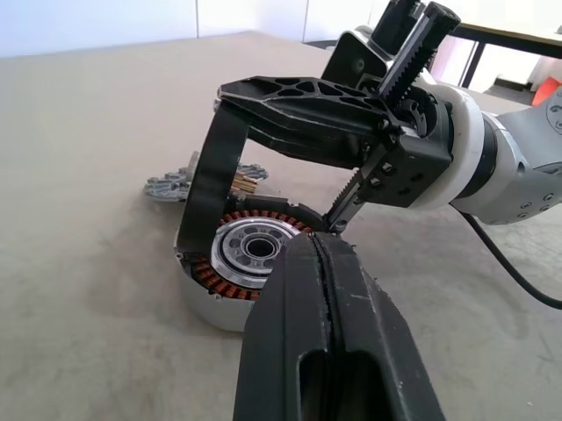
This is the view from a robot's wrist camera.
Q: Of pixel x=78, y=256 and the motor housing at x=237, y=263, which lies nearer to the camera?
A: The motor housing at x=237, y=263 is nearer.
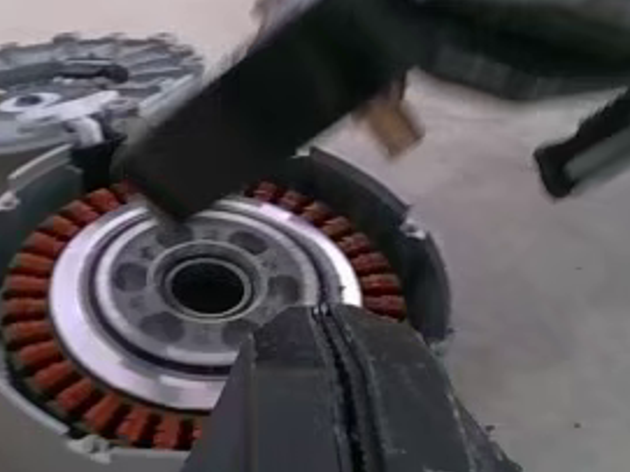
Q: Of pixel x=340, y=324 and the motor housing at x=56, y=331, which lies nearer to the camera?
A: Pixel x=340, y=324 is nearer.
